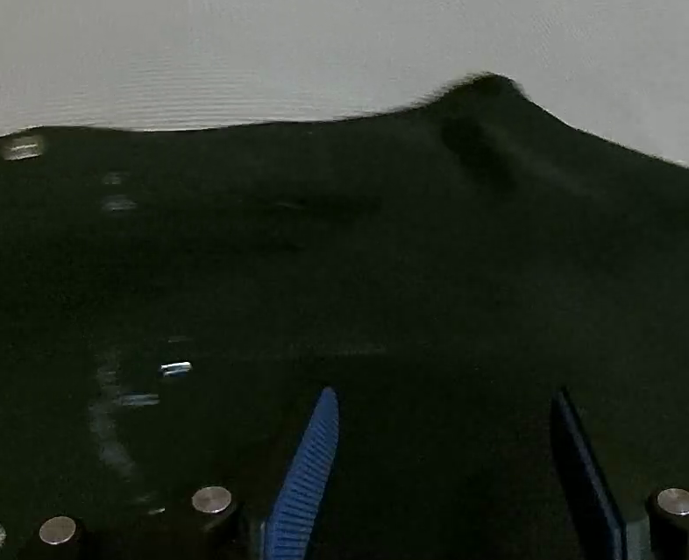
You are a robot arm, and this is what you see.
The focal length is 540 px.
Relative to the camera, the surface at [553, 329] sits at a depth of 18.3 centimeters.
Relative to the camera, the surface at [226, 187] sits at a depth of 18.4 centimeters.
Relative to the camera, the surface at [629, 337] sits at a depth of 18.8 centimeters.
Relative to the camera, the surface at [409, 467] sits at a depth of 15.0 centimeters.
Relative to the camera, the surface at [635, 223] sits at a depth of 22.0 centimeters.
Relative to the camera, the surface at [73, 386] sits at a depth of 14.1 centimeters.
